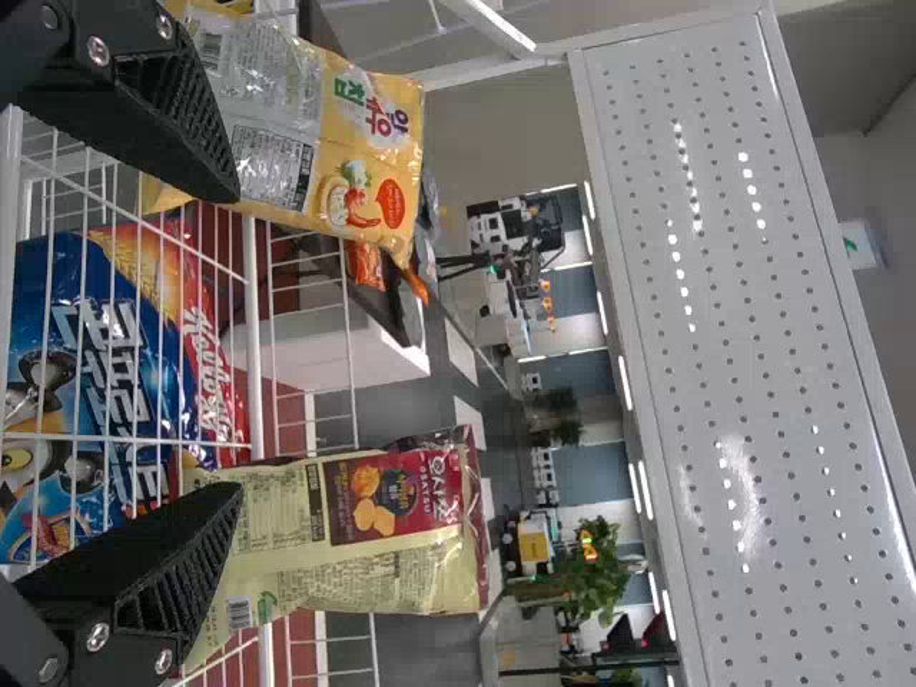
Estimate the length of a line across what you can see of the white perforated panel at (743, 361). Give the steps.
Physical size ≈ 18.5 cm
Edges: (631, 382), (869, 338)
Size in the image = √((869 − 631)² + (382 − 338)²) = 242 px
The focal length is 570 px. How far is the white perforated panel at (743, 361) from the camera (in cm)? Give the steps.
Depth = focal length × physical size ÷ size in the image = 570 × 18.5 ÷ 242 = 43.6 cm
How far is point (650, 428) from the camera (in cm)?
45.1
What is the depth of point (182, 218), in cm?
47.5
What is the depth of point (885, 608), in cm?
39.6
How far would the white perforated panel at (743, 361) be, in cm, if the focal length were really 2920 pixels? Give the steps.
Depth = focal length × physical size ÷ size in the image = 2920 × 18.5 ÷ 242 = 223.2 cm
